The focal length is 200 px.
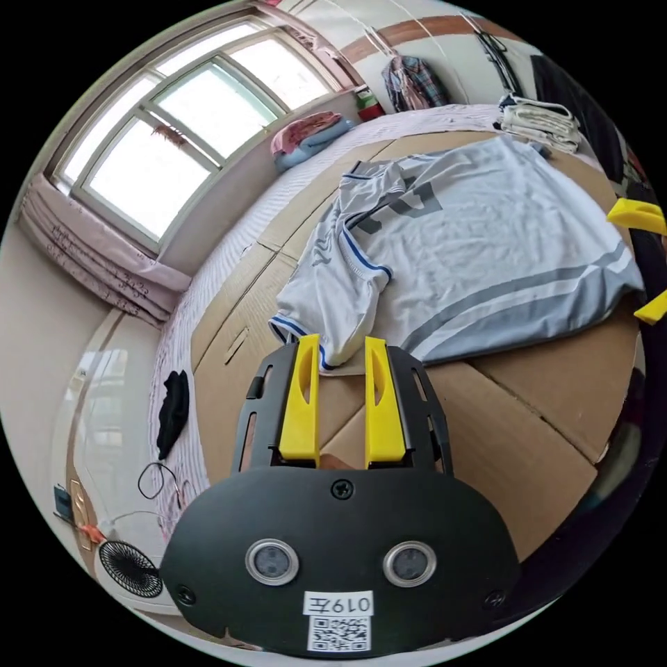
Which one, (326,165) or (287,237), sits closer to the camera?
(287,237)

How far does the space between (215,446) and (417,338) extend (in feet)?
2.18

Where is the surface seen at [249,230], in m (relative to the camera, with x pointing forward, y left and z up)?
(1.416, 0.735, 0.912)

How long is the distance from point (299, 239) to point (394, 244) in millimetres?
439

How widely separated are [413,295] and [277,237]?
78.5 centimetres

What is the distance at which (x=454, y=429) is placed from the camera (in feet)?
0.72

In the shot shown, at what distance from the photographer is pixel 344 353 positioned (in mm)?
358

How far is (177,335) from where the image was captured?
4.692 feet

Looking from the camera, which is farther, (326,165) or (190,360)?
(326,165)

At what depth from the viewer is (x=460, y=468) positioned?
0.19 meters

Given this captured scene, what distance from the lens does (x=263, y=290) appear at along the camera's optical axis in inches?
27.24

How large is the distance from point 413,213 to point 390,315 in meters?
0.30

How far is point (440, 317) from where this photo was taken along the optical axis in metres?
0.29

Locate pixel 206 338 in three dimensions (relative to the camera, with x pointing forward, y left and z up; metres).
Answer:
(0.879, 0.665, 0.001)

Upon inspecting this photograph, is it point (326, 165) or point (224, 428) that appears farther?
point (326, 165)

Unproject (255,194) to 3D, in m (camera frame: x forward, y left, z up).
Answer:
(2.143, 1.117, 1.994)

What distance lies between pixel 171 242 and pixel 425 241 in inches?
118.55

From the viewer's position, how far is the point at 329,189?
793mm

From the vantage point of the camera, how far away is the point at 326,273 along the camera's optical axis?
495mm

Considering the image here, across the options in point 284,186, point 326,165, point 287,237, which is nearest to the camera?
point 287,237

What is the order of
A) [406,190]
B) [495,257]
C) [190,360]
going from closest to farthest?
[495,257] → [406,190] → [190,360]

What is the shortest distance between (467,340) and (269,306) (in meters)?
0.56

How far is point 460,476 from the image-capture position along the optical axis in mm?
186
